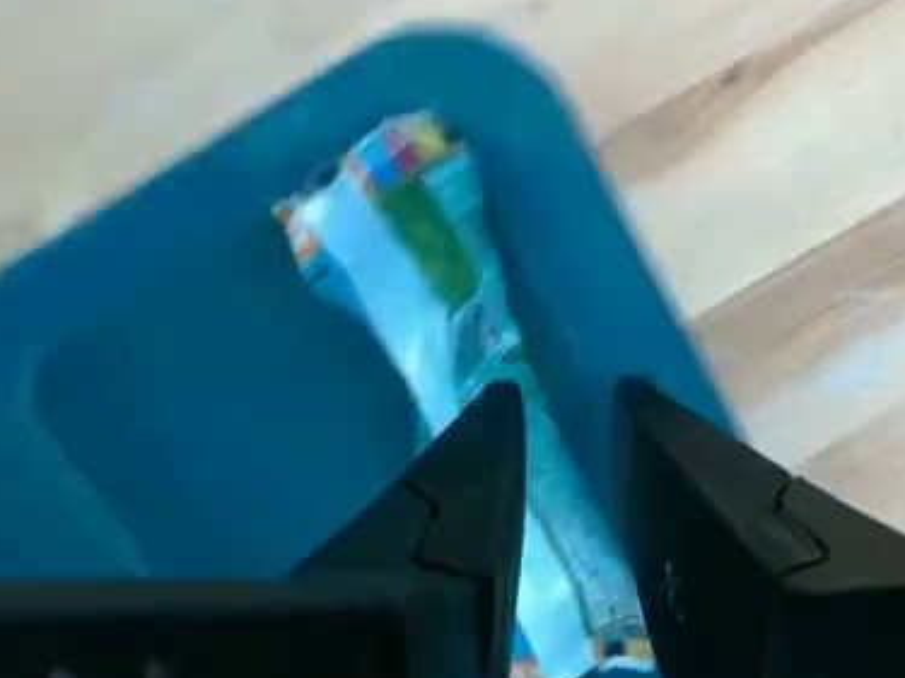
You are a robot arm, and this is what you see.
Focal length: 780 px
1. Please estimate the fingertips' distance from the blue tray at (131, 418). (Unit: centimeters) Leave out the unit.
10.7
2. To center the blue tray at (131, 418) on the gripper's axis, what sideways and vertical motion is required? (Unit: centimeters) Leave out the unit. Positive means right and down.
-8.8, 3.3
